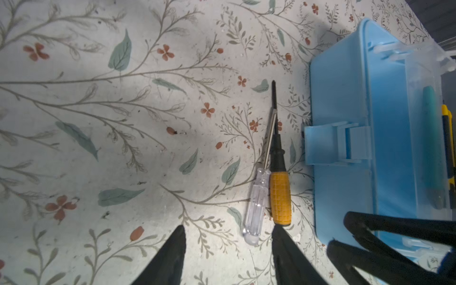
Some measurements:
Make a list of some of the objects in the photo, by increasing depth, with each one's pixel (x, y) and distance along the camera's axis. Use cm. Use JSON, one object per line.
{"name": "clear handle screwdriver", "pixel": [252, 230], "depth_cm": 16.7}
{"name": "yellow screwdriver", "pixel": [280, 197], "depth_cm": 17.7}

